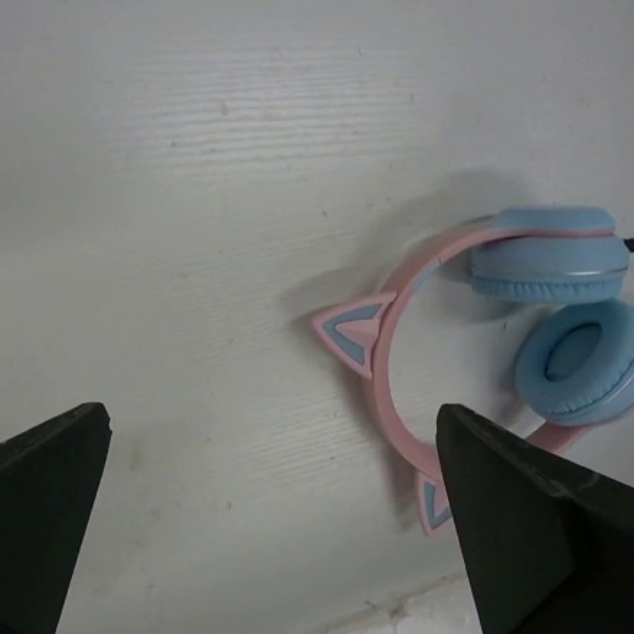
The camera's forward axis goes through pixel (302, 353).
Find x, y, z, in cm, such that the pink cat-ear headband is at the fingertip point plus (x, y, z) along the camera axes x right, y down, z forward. (15.0, -7.0, 16.0)
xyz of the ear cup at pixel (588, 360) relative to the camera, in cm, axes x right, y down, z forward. (17.6, 0.4, 34.5)
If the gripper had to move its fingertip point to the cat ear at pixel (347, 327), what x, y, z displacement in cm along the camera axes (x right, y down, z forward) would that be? (3.2, -3.1, 17.1)
